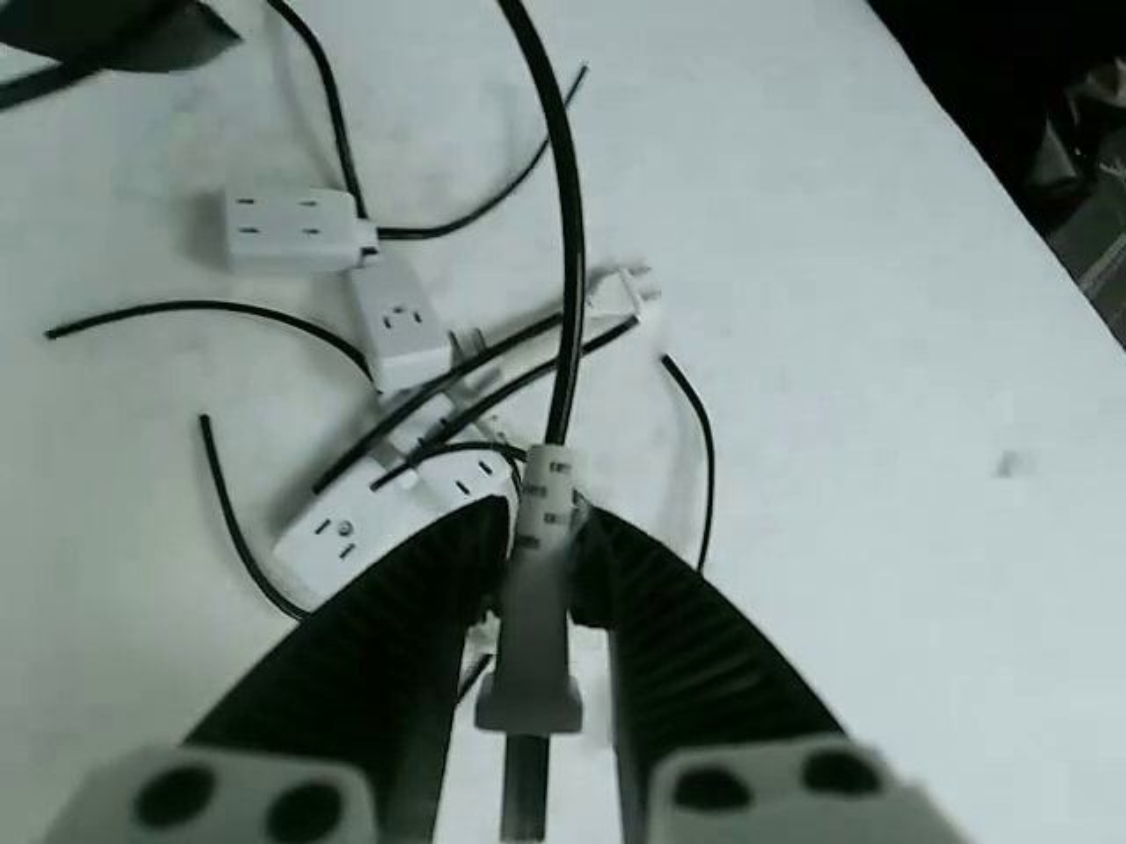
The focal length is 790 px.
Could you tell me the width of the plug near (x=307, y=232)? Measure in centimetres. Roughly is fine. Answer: Best guess: 3 cm.
